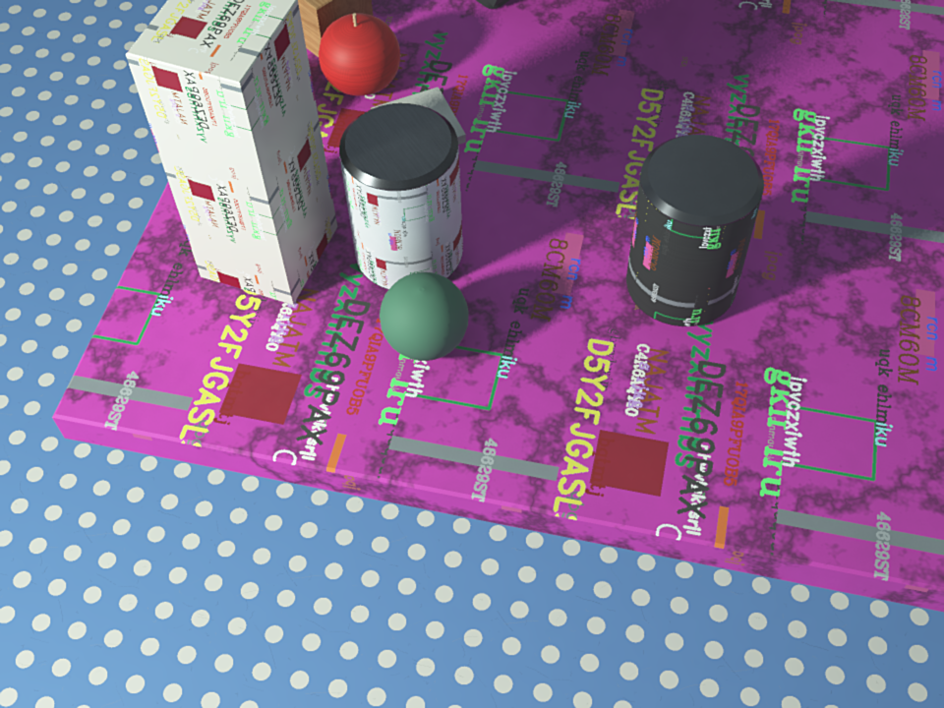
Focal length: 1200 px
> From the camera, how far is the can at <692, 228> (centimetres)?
Estimated at 70.9 centimeters.
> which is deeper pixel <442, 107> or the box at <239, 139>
Looks like pixel <442, 107>.
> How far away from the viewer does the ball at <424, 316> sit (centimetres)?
It's roughly 74.0 centimeters from the lens.
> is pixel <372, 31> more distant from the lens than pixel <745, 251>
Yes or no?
Yes.
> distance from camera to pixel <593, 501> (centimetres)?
The camera is 72.4 centimeters from pixel <593, 501>.
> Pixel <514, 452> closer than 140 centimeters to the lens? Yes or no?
Yes.
